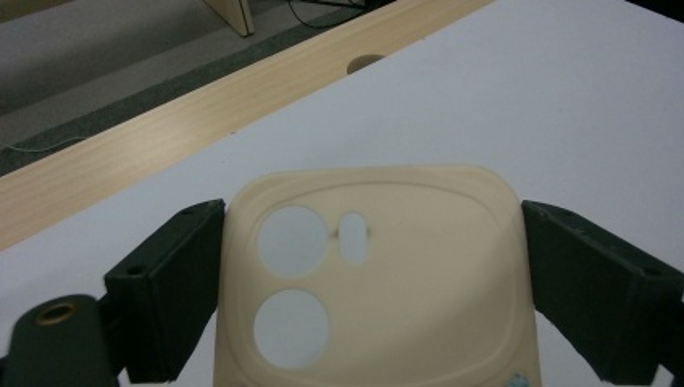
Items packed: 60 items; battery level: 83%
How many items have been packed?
60 items

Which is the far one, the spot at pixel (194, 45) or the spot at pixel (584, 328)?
spot at pixel (194, 45)

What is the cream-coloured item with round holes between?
The two dark gripper jaws

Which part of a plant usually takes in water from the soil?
The roots

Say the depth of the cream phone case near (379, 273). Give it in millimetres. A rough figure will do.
89

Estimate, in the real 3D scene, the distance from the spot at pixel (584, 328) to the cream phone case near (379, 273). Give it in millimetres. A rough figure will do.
45

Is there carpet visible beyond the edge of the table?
Yes, there is

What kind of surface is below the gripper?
It is a table with a plain white top and a light wood edge.

